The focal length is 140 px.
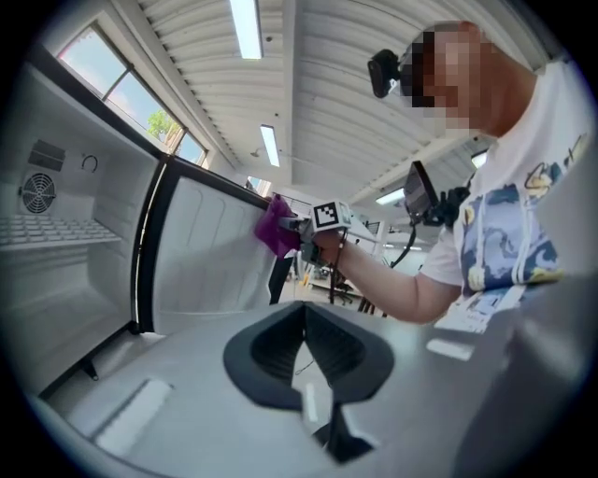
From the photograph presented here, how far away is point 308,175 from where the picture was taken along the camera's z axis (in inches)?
136.92

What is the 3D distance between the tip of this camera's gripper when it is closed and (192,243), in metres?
0.33

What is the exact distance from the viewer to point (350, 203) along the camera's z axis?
3.79 metres

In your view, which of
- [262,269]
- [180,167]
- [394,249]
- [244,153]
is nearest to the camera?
[180,167]

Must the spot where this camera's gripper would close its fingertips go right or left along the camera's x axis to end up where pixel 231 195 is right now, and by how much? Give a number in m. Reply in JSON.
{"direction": "left", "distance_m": 0.191}

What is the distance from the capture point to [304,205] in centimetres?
409.7

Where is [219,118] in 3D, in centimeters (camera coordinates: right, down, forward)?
(-156.8, -222.3, 194.3)

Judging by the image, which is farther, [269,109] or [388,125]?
[269,109]

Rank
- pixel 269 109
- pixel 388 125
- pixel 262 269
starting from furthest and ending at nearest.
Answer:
pixel 269 109 > pixel 388 125 > pixel 262 269

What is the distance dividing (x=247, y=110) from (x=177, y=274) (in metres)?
2.62

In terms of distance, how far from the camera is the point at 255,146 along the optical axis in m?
2.74

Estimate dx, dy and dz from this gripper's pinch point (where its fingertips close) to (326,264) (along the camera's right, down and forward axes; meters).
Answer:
(0.052, 0.019, 0.233)

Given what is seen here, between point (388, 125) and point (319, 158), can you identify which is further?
point (319, 158)

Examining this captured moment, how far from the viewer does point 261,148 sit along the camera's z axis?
9.258ft

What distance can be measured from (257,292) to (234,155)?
4185mm

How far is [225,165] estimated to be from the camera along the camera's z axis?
3269 millimetres

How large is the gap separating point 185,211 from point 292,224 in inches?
10.24

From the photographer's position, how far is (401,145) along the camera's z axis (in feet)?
5.00

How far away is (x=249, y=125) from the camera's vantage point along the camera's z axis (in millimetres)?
2091

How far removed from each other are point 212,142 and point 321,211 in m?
3.69

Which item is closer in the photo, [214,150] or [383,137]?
[383,137]

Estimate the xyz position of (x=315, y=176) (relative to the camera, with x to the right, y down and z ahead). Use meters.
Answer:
(0.332, -1.518, 3.436)

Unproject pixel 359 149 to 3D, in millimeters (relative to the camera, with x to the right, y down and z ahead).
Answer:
(923, -1400, 1980)

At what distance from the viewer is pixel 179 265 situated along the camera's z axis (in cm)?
26.7

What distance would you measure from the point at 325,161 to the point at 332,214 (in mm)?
2780

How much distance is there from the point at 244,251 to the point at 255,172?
13.124 feet

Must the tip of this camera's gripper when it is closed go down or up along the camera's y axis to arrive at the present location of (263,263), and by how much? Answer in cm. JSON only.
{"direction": "down", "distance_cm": 3.7}
